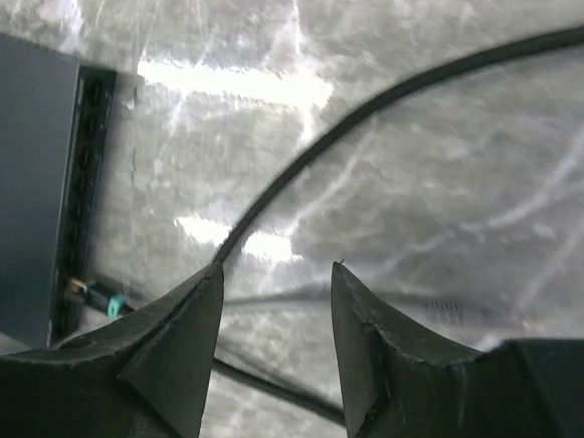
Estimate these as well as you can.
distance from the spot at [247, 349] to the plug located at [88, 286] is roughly 0.09 m
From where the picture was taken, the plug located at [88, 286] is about 0.21 m away.
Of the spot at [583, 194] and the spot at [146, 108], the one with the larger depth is the spot at [146, 108].
